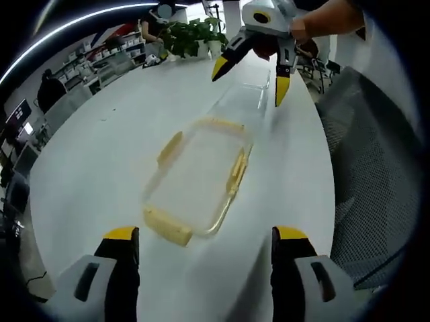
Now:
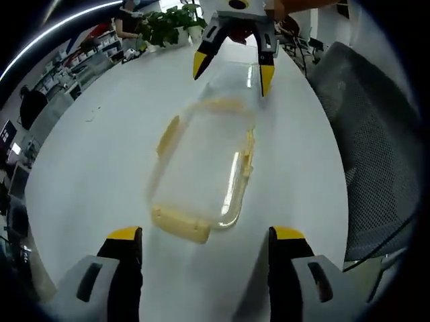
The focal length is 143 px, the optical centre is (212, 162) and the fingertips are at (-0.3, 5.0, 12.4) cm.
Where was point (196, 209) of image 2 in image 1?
[183, 215]
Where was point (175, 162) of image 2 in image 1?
[172, 172]
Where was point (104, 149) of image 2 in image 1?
[112, 150]
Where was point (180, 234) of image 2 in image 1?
[165, 235]
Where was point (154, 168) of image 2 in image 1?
[153, 175]
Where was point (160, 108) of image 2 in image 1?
[169, 120]
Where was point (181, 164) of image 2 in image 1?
[177, 175]
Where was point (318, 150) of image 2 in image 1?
[311, 175]
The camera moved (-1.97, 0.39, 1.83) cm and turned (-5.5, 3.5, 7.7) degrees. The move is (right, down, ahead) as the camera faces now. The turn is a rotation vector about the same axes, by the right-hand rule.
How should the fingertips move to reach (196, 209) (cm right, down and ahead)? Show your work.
Match in image 1: (183, 215)
Lens distortion: small
Corrected for the turn = (183, 215) rotated by (5.5, -3.5, -7.7) degrees = (181, 204)
Shift in x = 181 - 196 = -15 px
Pixels from centre = 181 - 212 = -31 px
Depth = (focal length * move right - pixels from centre * move ahead) / shift = (143 * (-1.97) - (-31) * 1.83) / (-15) = (-281.71 - (-56.73)) / (-15) = -224.98 / (-15) = 15.0 cm
Right of the camera: about -1.8 cm
Down from the camera: about 5.2 cm
Offset = (right, down, depth) - fingertips = (-1.8, 5.2, 15.0) - (-0.3, 5.0, 12.4) = (-1.5, 0.2, 2.6) cm
Between the fingers? no
